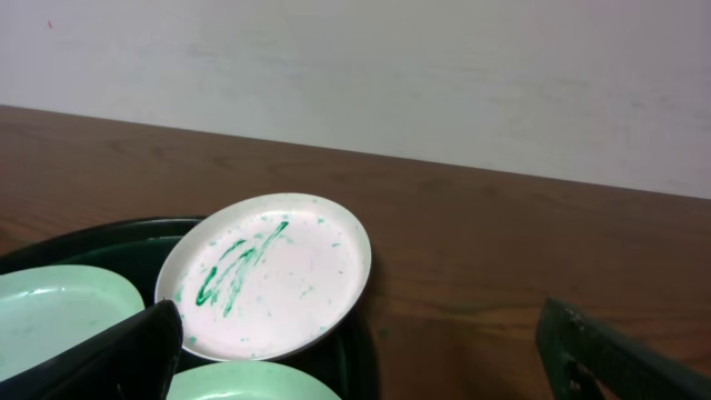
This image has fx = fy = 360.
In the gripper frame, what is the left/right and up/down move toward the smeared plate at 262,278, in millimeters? The alignment correction needed for the smeared plate at 262,278 in the gripper's own frame is 81mm left and 127mm down.
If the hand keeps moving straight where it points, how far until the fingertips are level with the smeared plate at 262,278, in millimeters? Depth-wise, along the approach, the smeared plate at 262,278 lies in front of the fingers by 190mm.
